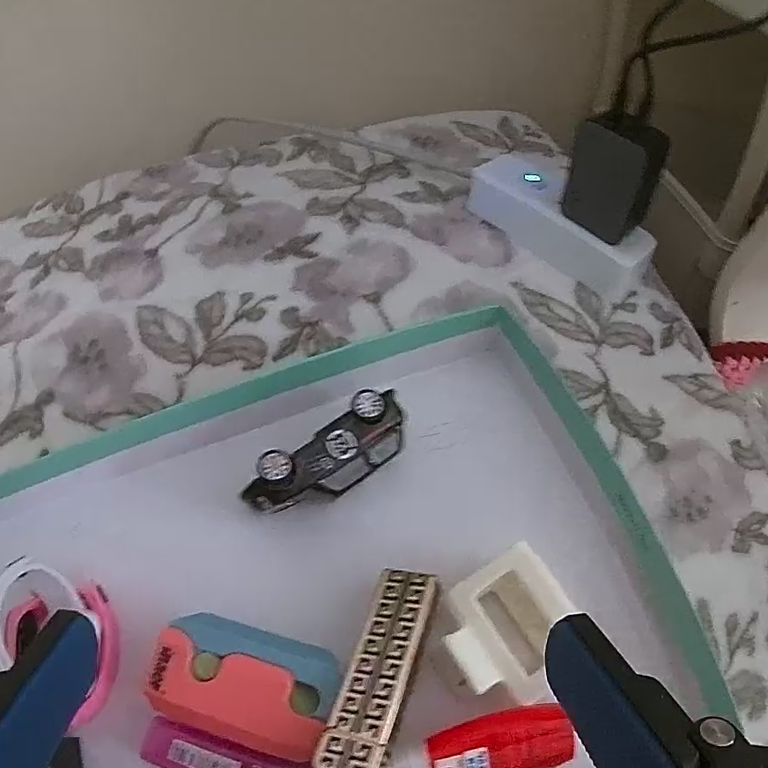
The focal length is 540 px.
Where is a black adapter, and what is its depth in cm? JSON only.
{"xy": [617, 155], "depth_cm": 20.9}
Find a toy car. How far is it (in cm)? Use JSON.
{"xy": [363, 437], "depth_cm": 20.7}
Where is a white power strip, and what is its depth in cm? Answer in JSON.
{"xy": [515, 190], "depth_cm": 27.9}
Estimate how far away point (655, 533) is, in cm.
17.5
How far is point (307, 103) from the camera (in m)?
0.389
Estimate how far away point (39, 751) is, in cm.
7.5
